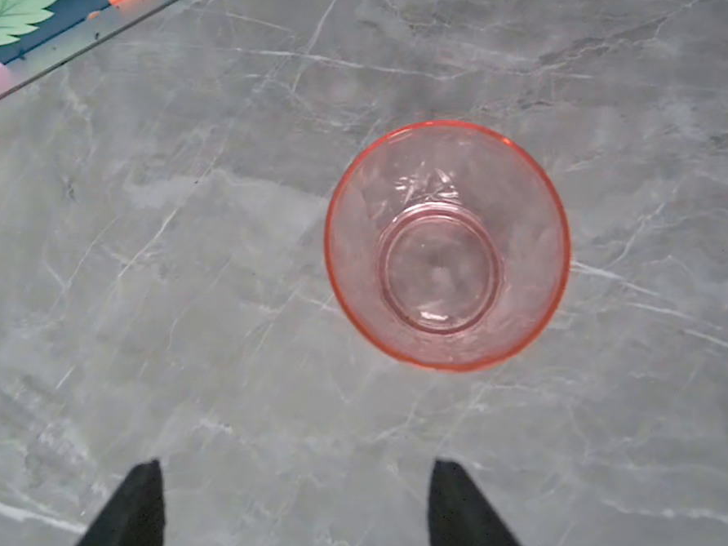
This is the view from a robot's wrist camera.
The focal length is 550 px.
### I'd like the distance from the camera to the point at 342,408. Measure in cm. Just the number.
28.7

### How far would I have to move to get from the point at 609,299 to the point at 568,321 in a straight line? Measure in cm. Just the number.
2.1

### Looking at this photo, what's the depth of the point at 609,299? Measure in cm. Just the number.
28.1

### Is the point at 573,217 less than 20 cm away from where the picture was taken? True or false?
False.

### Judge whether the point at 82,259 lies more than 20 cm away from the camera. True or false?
True.

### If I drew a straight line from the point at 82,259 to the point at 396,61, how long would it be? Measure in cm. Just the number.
21.3

